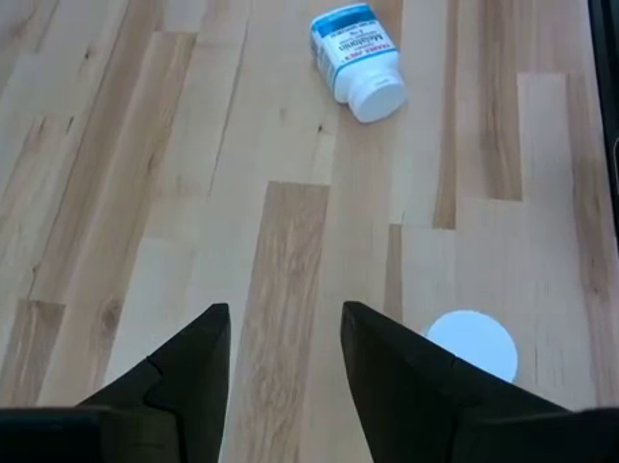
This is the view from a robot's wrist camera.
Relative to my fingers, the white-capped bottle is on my right.
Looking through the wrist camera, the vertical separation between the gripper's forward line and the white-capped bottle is 7.7 cm up.
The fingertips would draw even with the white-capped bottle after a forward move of 24.4 cm.
